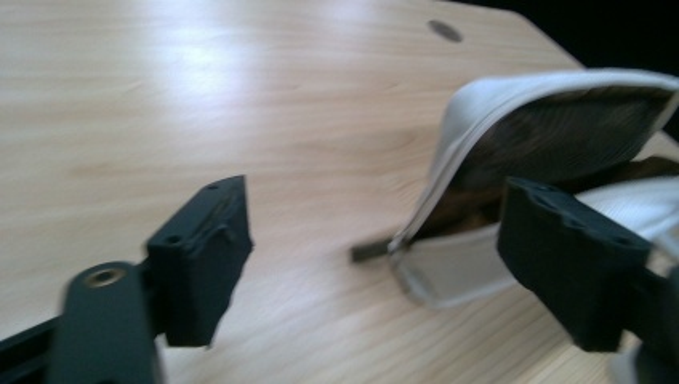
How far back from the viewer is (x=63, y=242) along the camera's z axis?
142mm

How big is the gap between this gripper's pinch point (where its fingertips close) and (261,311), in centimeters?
7.5

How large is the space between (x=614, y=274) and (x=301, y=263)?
13.2 cm

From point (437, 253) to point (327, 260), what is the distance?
0.07 meters

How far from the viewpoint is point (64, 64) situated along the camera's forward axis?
0.20 m

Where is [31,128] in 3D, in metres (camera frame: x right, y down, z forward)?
(-0.152, -0.031, 0.170)

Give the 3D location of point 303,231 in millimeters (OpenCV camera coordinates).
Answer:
(-18, 21, 186)

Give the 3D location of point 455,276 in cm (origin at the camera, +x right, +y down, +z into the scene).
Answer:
(6.8, 4.9, 19.9)

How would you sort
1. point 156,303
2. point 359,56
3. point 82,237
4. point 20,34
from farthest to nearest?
point 359,56 > point 20,34 > point 82,237 > point 156,303

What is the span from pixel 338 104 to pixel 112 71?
0.15 m

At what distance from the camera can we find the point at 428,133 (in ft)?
0.95

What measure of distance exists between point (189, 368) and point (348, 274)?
0.269 feet

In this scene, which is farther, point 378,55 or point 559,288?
point 378,55

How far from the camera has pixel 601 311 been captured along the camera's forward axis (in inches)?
2.58

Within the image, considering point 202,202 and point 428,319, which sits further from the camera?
point 428,319

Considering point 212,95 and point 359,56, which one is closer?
point 212,95

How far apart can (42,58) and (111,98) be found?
4.7 cm

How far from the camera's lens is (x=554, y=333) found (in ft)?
0.66

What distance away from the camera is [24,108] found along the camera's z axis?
6.93 inches

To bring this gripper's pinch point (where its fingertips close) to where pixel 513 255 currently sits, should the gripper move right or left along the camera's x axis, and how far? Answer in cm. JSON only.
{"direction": "right", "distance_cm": 3.6}

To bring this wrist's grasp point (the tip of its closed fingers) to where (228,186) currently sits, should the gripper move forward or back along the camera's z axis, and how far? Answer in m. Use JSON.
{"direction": "back", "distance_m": 0.022}

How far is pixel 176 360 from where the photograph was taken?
0.426ft

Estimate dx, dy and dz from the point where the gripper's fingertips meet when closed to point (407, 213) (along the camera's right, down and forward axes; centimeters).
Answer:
(3.4, 0.8, 10.9)

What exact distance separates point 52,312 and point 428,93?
317 millimetres

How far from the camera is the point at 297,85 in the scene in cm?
27.0

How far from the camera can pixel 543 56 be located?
54.5 centimetres

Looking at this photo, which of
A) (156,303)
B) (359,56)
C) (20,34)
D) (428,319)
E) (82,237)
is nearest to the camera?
(156,303)
